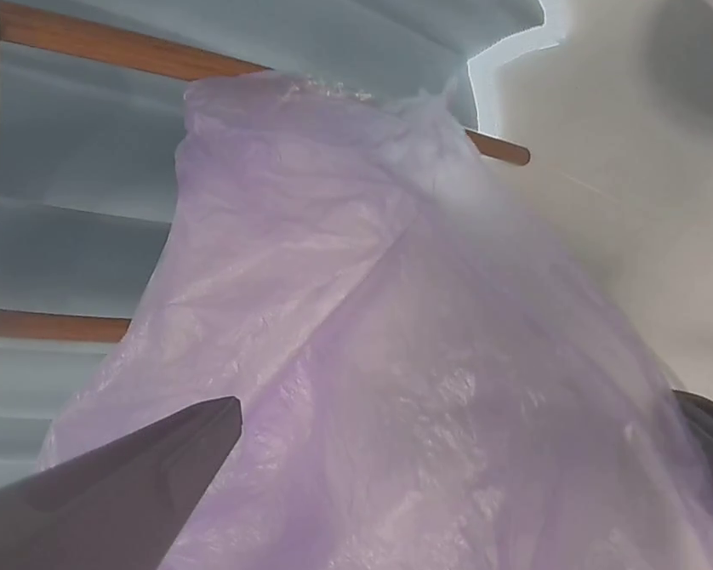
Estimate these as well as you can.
farther from lens, pixel column 689, row 231 or pixel column 536, row 39: Pixel column 536, row 39
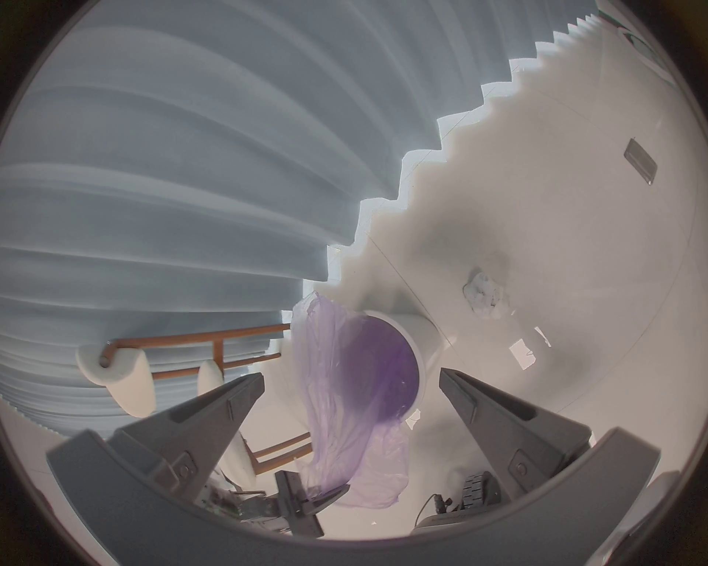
farther from lens, pixel column 453, row 229 or pixel column 400, row 326: Pixel column 453, row 229
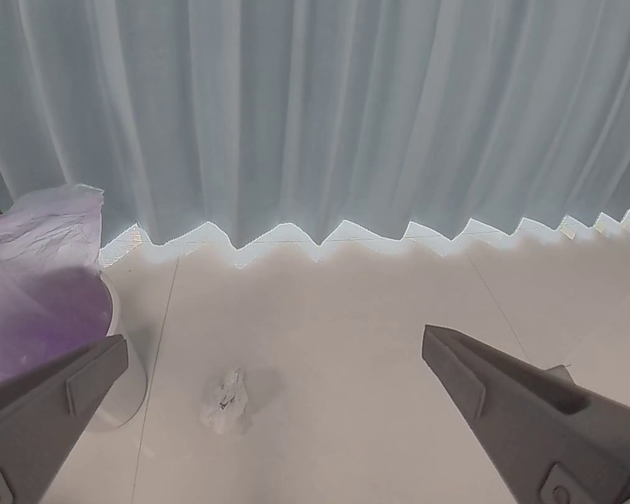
farther from lens, pixel column 333, row 23 or pixel column 233, row 276: Pixel column 233, row 276
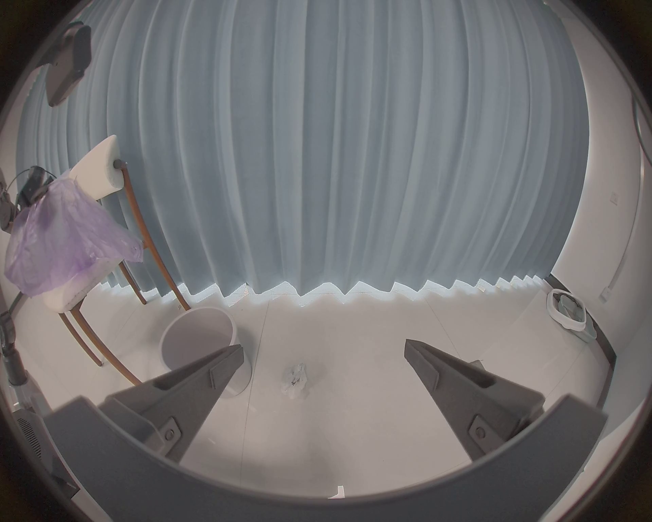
farther from lens, pixel column 347, row 397 or pixel column 342, row 290: Pixel column 342, row 290
